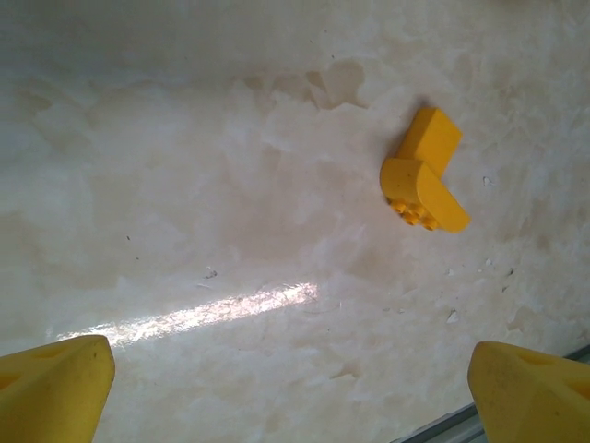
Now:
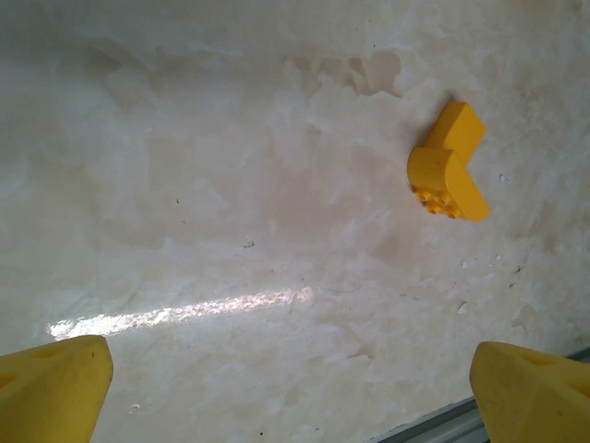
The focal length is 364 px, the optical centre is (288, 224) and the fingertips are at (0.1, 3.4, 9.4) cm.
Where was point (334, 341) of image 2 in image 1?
[313, 363]
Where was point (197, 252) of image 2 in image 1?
[155, 288]
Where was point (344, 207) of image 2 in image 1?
[313, 227]
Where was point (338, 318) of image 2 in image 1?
[317, 340]
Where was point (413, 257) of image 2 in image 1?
[394, 271]
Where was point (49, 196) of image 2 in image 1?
out of view
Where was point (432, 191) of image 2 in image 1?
[406, 203]
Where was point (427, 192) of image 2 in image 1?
[402, 204]
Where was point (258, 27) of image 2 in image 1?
[200, 49]
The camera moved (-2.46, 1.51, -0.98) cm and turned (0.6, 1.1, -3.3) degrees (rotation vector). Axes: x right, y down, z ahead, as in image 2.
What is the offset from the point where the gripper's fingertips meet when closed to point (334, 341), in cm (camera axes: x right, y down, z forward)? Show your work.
Same point in image 1: (313, 363)
Lens distortion: small
Without the rotation = (313, 363) rotated by (-0.6, -1.1, 3.3) degrees = (298, 368)
Shift in x = 298 - 334 = -36 px
Pixels from centre = 298 - 288 = 10 px
Depth = (focal length * move right - pixels from centre * move ahead) / shift = (364 * (-2.46) - 10 * (-0.98)) / (-36) = (-895.44 - (-9.8)) / (-36) = -885.64 / (-36) = 24.6 cm
Right of the camera = (x - centre x) * depth / focal length = (334 - 288) * 24.6 / 364 = 3.1 cm
Down from the camera = (y - centre y) * depth / focal length = (341 - 224) * 24.6 / 364 = 7.9 cm
Offset = (right, down, depth) - fingertips = (3.1, 7.9, 24.6) - (0.1, 3.4, 9.4) = (3.0, 4.5, 15.2) cm
Would closing now pinch that exact spot? no
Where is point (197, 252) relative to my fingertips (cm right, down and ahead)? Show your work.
Same point in image 1: (155, 288)
Lens distortion: small
Without the rotation = (155, 288) rotated by (-0.6, -1.1, 3.3) degrees = (143, 284)
Shift in x = 143 - 197 = -54 px
Pixels from centre = 143 - 288 = -145 px
Depth = (focal length * move right - pixels from centre * move ahead) / shift = (364 * (-2.46) - (-145) * (-0.98)) / (-54) = (-895.44 - 142.1) / (-54) = -1037.54 / (-54) = 19.2 cm
Right of the camera = (x - centre x) * depth / focal length = (197 - 288) * 19.2 / 364 = -4.8 cm
Down from the camera = (y - centre y) * depth / focal length = (252 - 224) * 19.2 / 364 = 1.5 cm
Offset = (right, down, depth) - fingertips = (-4.8, 1.5, 19.2) - (0.1, 3.4, 9.4) = (-4.9, -1.9, 9.8) cm
Would closing now pinch that exact spot? no
